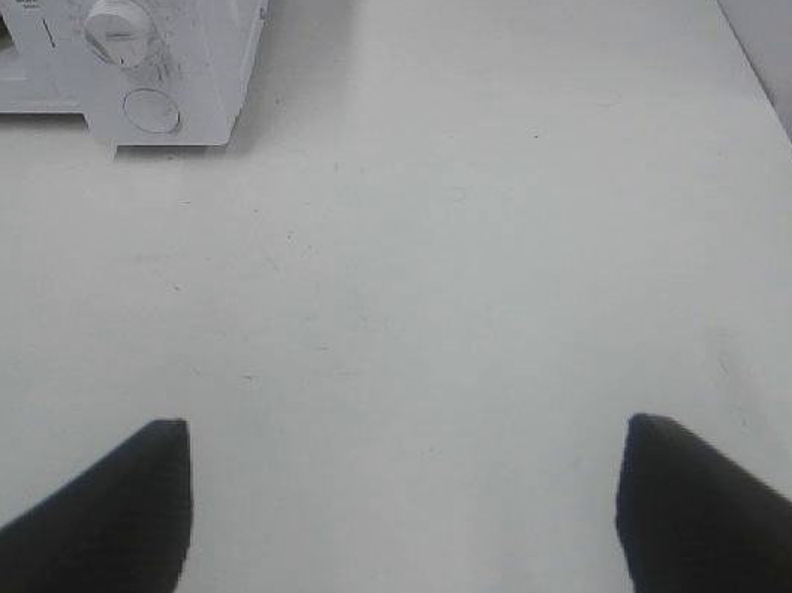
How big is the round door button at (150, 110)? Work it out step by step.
Actual span ≈ 3.5 cm
Edge pixels: (125, 110), (178, 110)
Apparent span = 178 - 125 = 53 px
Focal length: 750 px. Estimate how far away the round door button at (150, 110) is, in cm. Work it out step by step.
Depth = focal length × actual span / apparent span = 750 × 3.5 / 53 = 49.5 cm
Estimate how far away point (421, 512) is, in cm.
36.2
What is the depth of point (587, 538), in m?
0.354
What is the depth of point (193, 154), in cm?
53.7
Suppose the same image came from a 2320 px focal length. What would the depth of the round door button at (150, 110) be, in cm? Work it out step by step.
Depth = focal length × actual span / apparent span = 2320 × 3.5 / 53 = 153.2 cm
